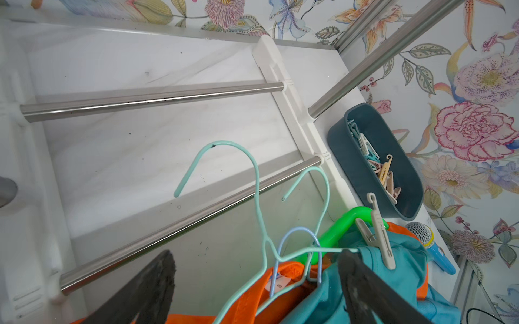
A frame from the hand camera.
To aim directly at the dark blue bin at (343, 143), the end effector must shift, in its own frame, down.
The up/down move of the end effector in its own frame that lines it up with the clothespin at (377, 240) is 0.082 metres down.
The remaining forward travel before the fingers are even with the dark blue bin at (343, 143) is 0.292 metres.
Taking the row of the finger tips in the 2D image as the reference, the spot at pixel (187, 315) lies below it.
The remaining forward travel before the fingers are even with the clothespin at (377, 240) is 0.081 metres.
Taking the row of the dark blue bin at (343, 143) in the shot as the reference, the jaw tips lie below it.
